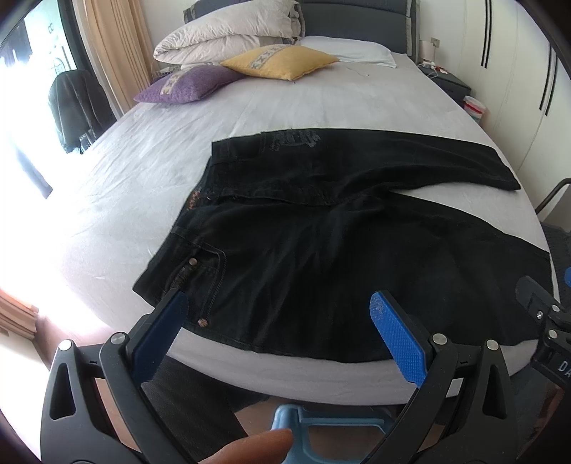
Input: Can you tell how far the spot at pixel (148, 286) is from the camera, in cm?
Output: 30.7 centimetres
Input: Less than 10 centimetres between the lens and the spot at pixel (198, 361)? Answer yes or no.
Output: No
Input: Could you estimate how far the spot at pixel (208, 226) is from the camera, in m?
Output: 0.357 metres
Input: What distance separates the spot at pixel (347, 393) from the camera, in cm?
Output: 21.6 centimetres
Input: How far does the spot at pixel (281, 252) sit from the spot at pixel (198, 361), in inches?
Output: 8.0 inches
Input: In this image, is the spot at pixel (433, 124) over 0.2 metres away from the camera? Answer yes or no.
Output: Yes
